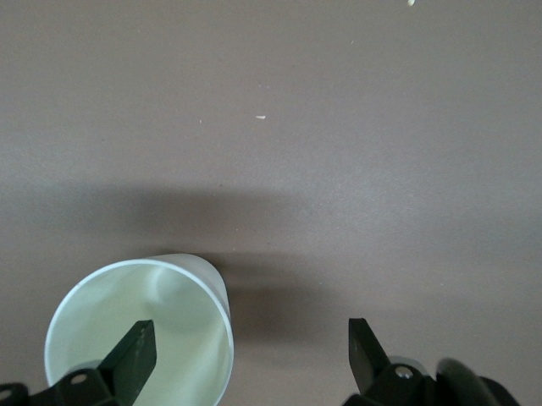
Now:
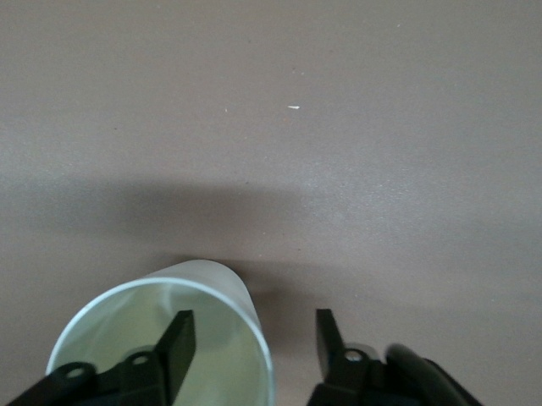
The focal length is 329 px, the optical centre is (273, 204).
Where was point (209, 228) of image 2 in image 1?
[188, 226]
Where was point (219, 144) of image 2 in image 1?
[195, 151]
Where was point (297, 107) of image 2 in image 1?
[264, 117]
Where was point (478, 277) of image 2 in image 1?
[428, 263]
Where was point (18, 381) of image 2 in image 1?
[21, 366]
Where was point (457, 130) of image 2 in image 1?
[407, 134]
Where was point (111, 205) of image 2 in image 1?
[100, 207]
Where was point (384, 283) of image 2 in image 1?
[345, 271]
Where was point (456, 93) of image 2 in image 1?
[405, 101]
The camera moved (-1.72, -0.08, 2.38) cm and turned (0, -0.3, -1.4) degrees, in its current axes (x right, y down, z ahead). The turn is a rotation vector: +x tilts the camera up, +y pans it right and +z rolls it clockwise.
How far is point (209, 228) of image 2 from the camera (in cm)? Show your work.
Same point in image 1: (188, 226)
Lens distortion: small
Without the rotation = (188, 226) rotated by (0, 0.3, 1.4) degrees = (189, 224)
Disparity in x = 189 - 209 = -20 px
Pixels from centre = 189 - 273 = -84 px
Depth = (focal length · move right - pixels from centre · move ahead) / disparity = (329 · (-1.72) - (-84) · 2.38) / (-20) = (-565.88 - (-199.92)) / (-20) = -365.96 / (-20) = 18.3 cm
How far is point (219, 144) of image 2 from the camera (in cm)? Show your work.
Same point in image 1: (195, 151)
Lens distortion: small
Without the rotation = (195, 151) rotated by (0, 0.3, 1.4) degrees = (198, 149)
Disparity in x = 198 - 219 = -21 px
Pixels from centre = 198 - 273 = -75 px
Depth = (focal length · move right - pixels from centre · move ahead) / disparity = (329 · (-1.72) - (-75) · 2.38) / (-21) = (-565.88 - (-178.5)) / (-21) = -387.38 / (-21) = 18.4 cm
